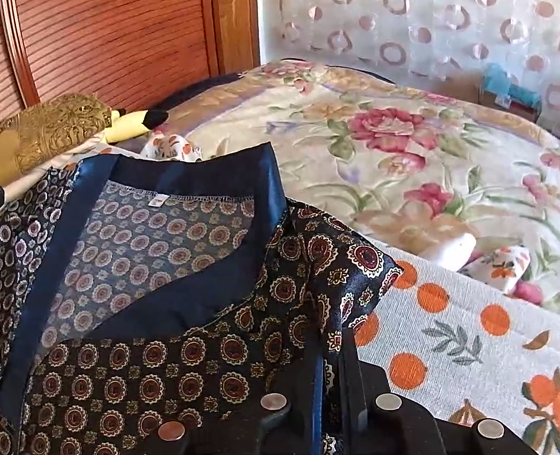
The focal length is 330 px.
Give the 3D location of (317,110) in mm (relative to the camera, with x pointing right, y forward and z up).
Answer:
(104, 937, 348)

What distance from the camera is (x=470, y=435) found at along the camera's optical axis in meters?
0.059

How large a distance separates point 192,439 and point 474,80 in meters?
1.837

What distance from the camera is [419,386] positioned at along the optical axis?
5.31 inches

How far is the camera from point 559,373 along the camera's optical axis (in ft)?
0.398

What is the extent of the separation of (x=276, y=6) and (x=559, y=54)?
5.302 feet

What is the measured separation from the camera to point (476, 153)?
0.737m

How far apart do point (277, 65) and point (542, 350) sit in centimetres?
129.2

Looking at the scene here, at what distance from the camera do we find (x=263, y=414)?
2.86 inches

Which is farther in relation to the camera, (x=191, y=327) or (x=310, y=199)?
(x=310, y=199)

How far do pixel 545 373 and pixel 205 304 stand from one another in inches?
7.69

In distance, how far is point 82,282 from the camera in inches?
7.88

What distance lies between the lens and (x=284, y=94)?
98.4cm

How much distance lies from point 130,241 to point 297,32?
1987 mm

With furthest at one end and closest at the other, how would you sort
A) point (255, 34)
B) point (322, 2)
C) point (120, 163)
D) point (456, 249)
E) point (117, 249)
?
point (255, 34)
point (322, 2)
point (456, 249)
point (120, 163)
point (117, 249)

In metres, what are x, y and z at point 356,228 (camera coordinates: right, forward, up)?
(0.135, 0.577, -0.002)

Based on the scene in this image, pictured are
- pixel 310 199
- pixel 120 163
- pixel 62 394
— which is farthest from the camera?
pixel 310 199

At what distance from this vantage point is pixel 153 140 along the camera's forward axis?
675 millimetres

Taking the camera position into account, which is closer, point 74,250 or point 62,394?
point 62,394

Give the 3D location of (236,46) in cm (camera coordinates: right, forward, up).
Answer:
(-31.1, 187.9, 114.9)

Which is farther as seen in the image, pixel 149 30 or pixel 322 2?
pixel 322 2

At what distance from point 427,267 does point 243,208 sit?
0.425ft

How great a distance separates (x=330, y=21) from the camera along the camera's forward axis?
5.351 ft
